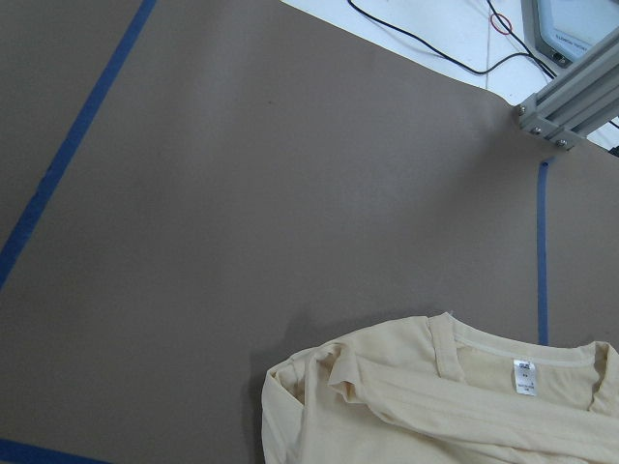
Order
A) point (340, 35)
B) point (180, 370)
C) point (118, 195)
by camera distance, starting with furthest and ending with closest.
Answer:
point (340, 35), point (118, 195), point (180, 370)

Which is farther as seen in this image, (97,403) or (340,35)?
(340,35)

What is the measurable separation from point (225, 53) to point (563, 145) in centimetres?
35.3

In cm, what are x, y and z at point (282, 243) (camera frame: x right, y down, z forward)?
(-2.0, 0.6, 33.4)

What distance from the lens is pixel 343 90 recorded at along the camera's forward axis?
1.341ft

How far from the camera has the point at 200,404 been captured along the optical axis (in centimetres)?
27.6

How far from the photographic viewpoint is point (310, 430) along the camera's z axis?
0.287 meters

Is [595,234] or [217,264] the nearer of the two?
[217,264]

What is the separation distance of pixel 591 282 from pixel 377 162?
0.772 feet

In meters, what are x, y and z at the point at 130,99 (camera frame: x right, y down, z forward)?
(-0.134, -0.101, 0.335)

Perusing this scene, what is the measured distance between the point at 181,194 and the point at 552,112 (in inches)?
14.25

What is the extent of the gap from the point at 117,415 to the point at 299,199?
19.1cm

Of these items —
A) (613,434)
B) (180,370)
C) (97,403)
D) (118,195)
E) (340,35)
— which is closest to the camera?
(97,403)

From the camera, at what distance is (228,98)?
0.365 m

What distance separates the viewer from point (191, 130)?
34.2 centimetres

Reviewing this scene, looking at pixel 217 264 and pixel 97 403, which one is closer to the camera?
pixel 97 403

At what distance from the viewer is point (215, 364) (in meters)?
0.287

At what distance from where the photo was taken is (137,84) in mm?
342

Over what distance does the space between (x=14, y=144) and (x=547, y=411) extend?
0.431m

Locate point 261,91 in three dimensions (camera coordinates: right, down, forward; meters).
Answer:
(-0.041, -0.120, 0.378)

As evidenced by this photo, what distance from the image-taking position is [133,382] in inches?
10.55

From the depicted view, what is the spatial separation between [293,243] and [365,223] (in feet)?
0.212

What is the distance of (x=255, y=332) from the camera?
0.304 m
